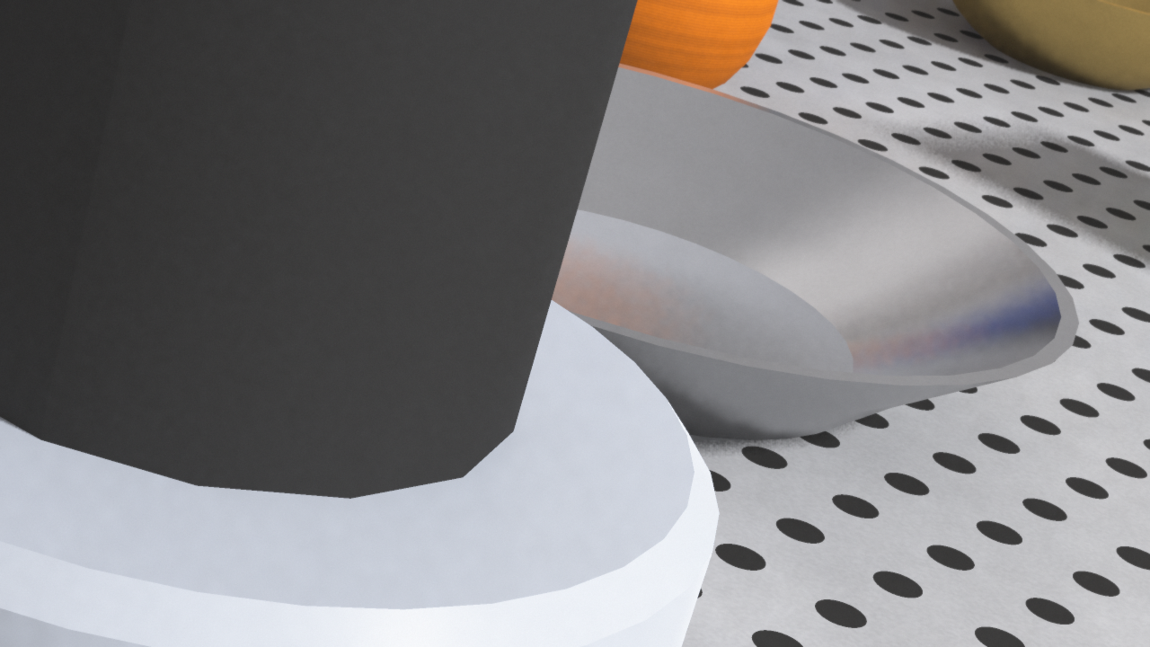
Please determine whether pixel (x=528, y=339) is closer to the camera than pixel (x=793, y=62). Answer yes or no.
Yes.
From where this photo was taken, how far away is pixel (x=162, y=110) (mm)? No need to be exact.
~218 millimeters.
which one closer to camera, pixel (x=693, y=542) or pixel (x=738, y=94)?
Pixel (x=693, y=542).
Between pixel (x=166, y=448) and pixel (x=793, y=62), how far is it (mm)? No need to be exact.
~397 millimeters.
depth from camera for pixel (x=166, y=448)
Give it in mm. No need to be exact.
~229 millimeters.
